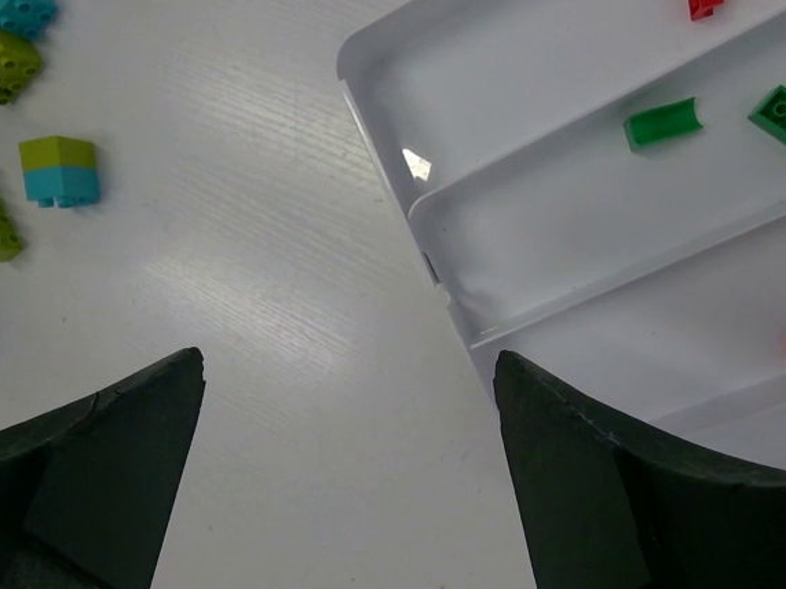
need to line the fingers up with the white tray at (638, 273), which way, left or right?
right
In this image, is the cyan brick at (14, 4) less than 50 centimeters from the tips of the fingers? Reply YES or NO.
YES
